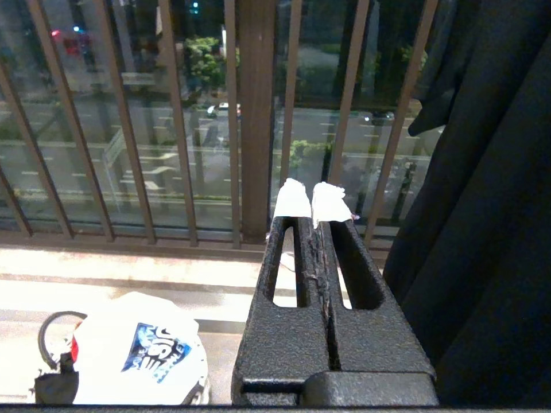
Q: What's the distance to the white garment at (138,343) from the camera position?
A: about 81.5 centimetres
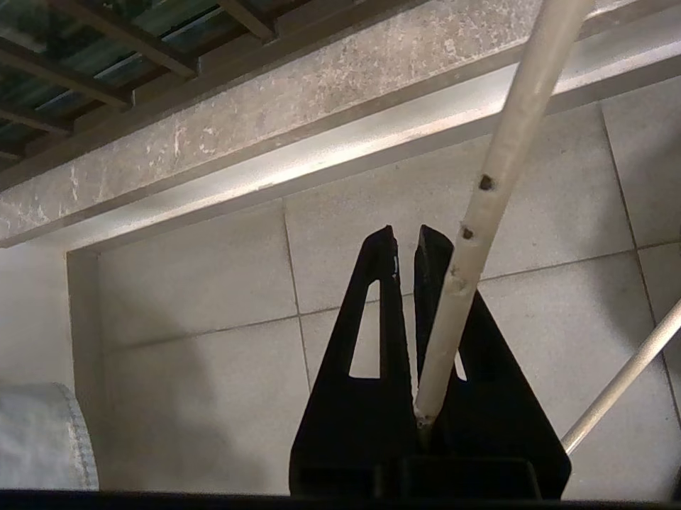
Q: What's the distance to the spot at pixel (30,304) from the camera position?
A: about 105.9 centimetres
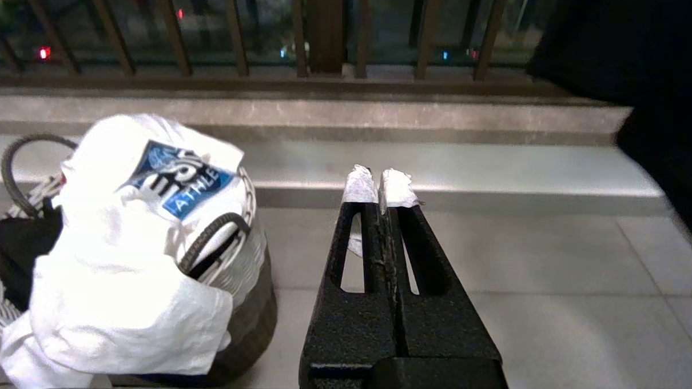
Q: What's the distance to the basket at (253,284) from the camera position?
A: about 56.7 centimetres
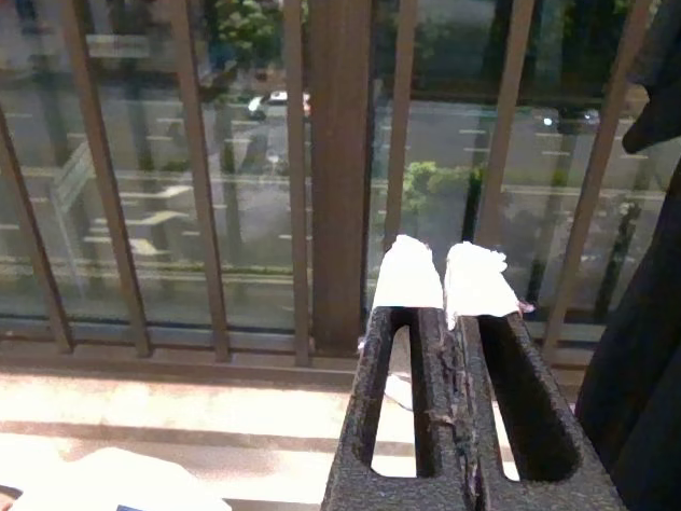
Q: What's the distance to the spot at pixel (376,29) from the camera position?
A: about 81.5 centimetres
